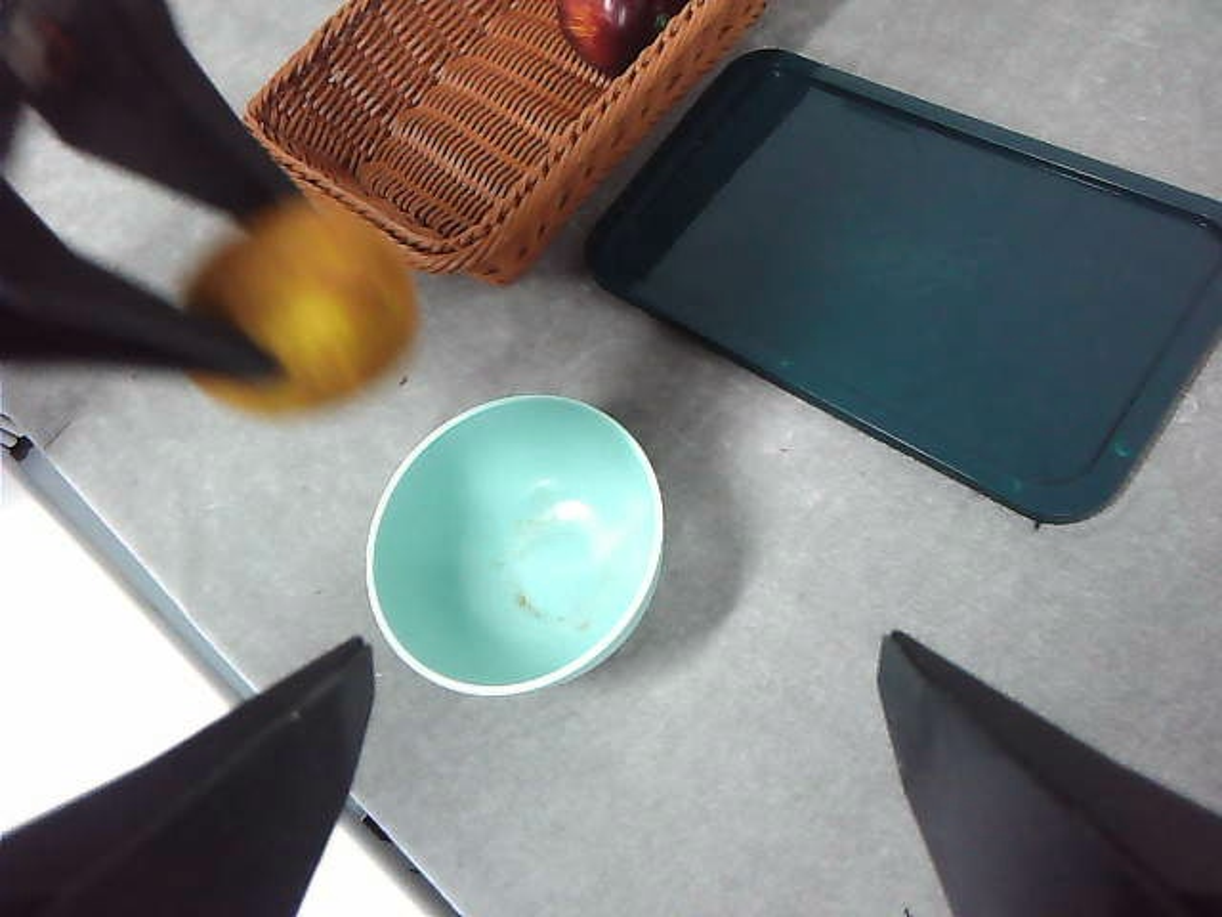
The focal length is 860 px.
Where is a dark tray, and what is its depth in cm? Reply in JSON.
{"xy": [917, 268], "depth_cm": 39.2}
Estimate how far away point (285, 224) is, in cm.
18.6
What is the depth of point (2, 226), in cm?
15.9
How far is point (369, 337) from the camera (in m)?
0.186
